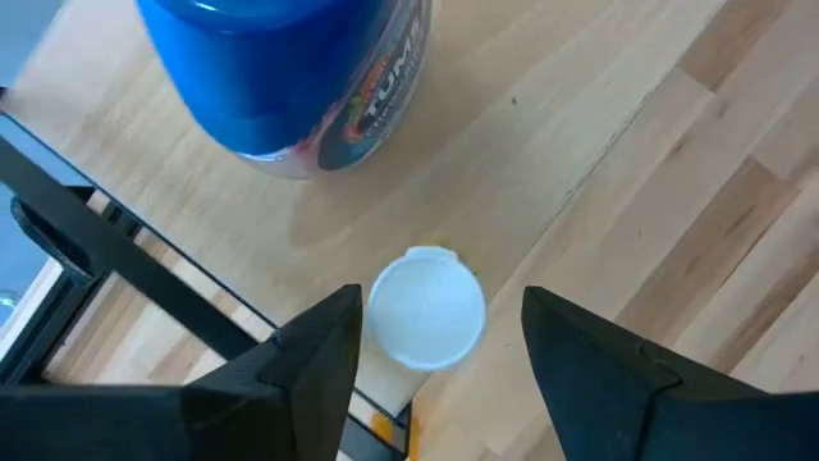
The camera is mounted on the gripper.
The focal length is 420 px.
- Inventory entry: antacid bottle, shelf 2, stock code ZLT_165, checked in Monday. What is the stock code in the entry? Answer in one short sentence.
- The stock code is ZLT_165.
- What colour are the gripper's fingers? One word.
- Black
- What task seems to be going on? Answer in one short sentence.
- The gripper seems to be picking up or placing a small white round cap-like object on a wooden surface.
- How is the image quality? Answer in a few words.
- Well lit but slightly blurry.
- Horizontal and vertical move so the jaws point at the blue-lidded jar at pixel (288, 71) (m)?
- left: 0.031 metres / up: 0.057 metres
